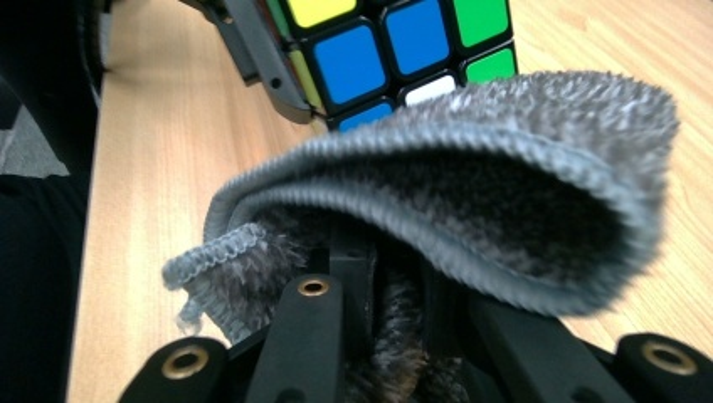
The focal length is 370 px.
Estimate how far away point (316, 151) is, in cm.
8.0
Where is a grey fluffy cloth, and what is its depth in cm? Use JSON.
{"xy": [470, 183], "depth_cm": 7.1}
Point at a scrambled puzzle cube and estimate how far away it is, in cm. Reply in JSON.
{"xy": [396, 46], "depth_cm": 12.7}
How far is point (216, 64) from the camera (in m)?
0.281
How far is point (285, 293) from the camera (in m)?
0.067
